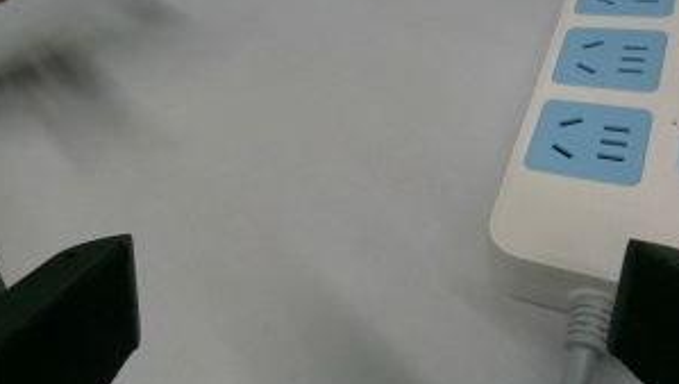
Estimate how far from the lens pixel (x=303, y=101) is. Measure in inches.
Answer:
That's 10.3 in.
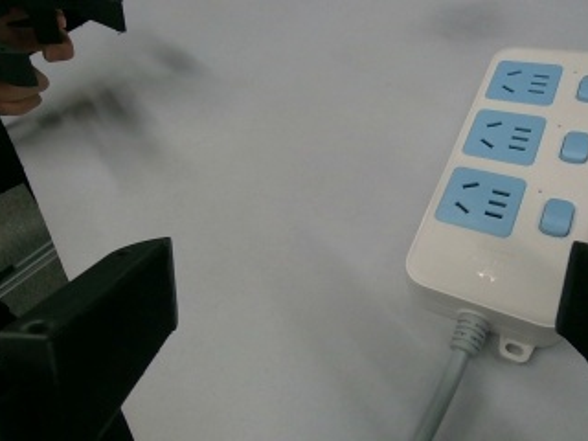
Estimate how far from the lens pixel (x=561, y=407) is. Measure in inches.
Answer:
That's 6.0 in.
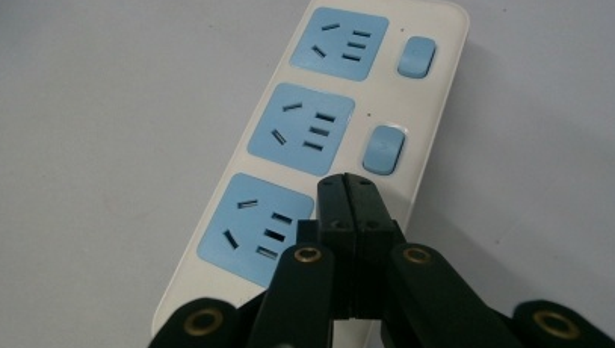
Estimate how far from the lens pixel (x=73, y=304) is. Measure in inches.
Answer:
That's 5.9 in.
